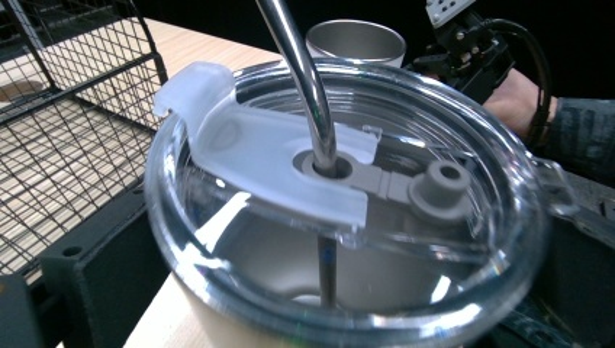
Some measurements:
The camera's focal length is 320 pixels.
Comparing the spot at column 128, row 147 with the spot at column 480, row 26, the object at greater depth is the spot at column 128, row 147.
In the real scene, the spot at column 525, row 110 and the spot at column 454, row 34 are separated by 4.5 inches, point to point.
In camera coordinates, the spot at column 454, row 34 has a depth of 10.6 inches.
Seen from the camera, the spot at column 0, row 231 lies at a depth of 9.3 inches.
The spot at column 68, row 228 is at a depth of 9.5 inches.
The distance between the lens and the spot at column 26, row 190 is 9.0 inches.
